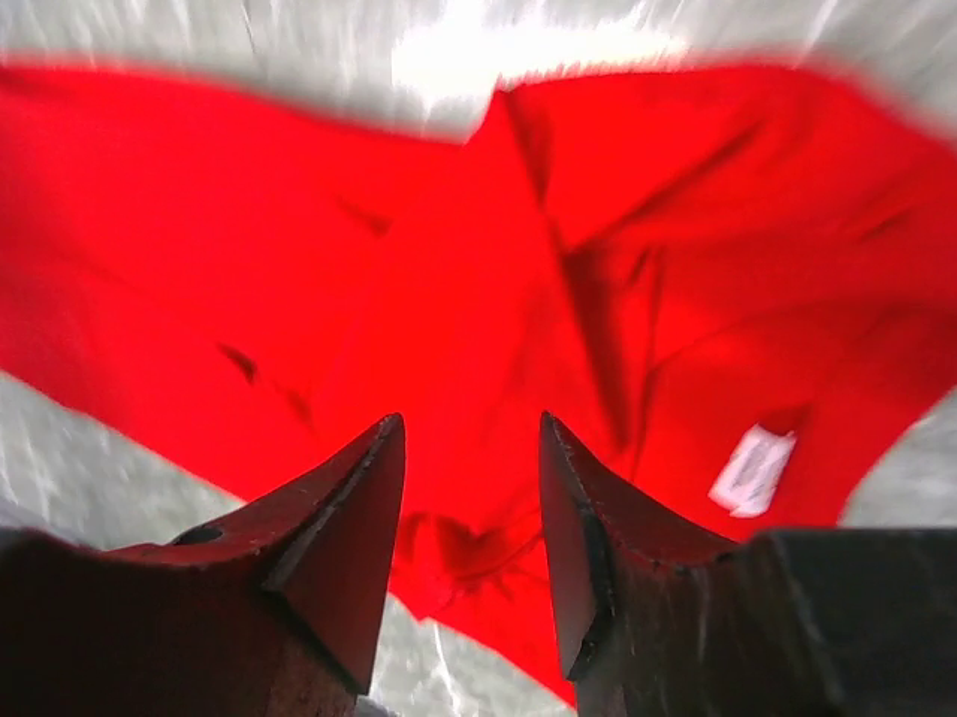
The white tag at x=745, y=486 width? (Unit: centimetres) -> About 1.5 cm
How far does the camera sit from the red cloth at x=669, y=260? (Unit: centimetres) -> About 18.6 cm
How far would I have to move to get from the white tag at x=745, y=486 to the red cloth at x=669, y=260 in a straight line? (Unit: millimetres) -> About 74 mm
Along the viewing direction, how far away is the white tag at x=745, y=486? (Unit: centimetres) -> About 18.0 cm
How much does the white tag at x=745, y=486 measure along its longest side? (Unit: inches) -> About 1.1 in
